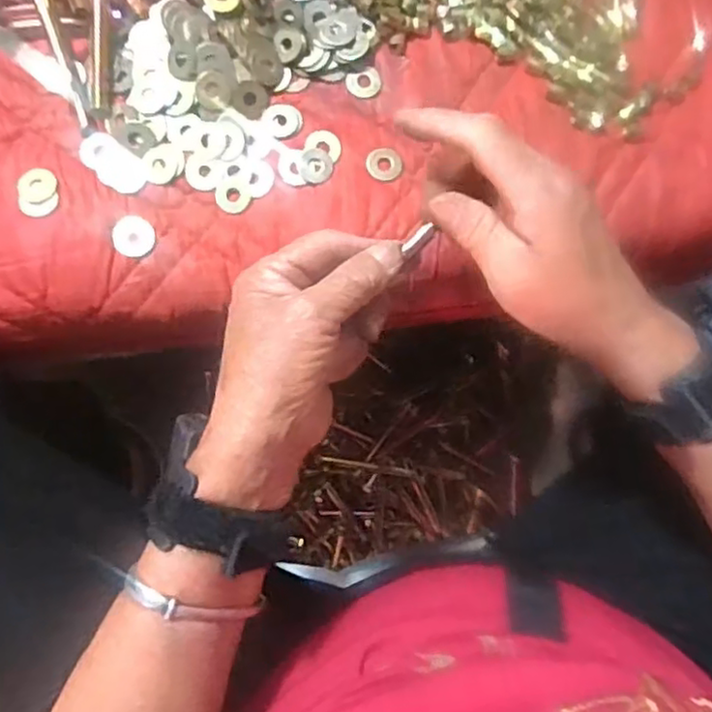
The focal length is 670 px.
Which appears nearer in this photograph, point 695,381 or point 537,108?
point 695,381

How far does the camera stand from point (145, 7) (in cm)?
42.1

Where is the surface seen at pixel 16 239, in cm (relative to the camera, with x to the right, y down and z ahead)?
(-19.6, -6.8, 40.2)

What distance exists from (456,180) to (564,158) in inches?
5.07

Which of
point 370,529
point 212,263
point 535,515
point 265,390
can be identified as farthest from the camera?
point 535,515

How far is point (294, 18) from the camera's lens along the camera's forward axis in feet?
1.393

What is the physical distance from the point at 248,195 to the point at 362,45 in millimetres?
121

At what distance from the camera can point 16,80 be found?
42.9 centimetres

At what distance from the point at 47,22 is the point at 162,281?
0.556ft

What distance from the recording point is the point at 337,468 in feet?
2.389

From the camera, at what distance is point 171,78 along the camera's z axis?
417 millimetres

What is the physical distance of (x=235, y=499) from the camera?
302mm

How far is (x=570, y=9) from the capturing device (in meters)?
0.436

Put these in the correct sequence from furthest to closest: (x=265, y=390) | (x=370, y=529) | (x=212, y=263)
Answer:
(x=370, y=529) → (x=212, y=263) → (x=265, y=390)

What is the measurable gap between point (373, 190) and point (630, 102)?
0.177 metres

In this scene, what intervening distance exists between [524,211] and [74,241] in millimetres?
263

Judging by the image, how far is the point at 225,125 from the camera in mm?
416

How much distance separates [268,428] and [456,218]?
13.1 cm

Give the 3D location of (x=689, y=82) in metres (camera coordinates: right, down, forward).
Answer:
(0.223, -0.182, 0.435)

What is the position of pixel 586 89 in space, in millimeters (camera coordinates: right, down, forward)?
(150, -172, 424)

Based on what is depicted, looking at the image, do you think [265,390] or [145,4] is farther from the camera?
[145,4]

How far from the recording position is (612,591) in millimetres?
790
